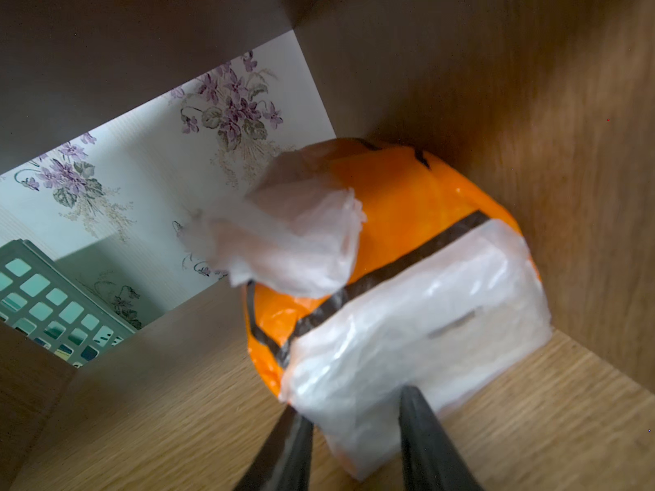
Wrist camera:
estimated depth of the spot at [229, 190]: 15 in.
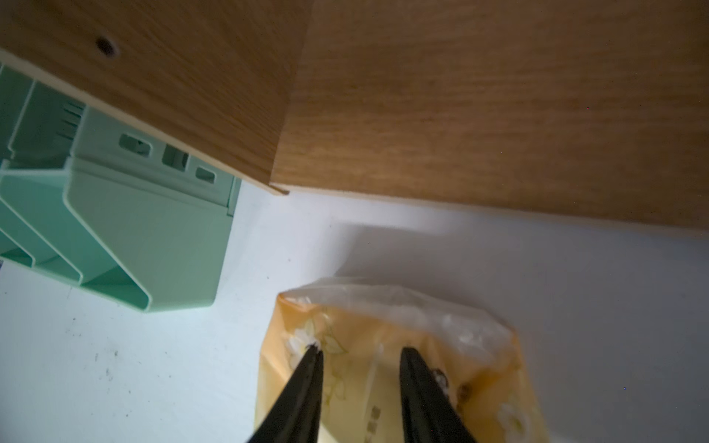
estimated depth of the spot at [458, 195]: 5 in.
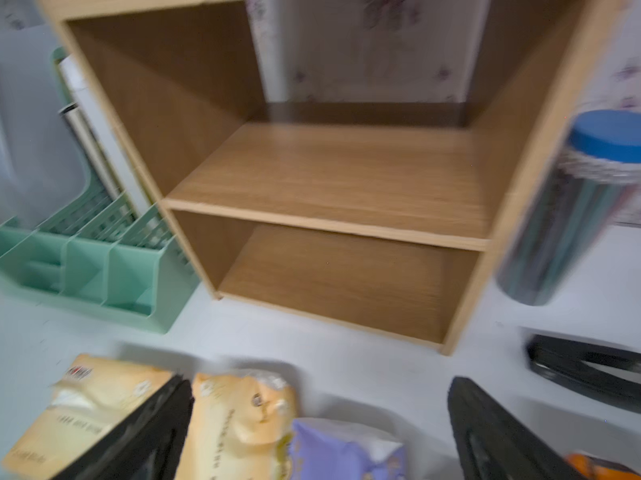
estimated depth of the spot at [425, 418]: 11 in.
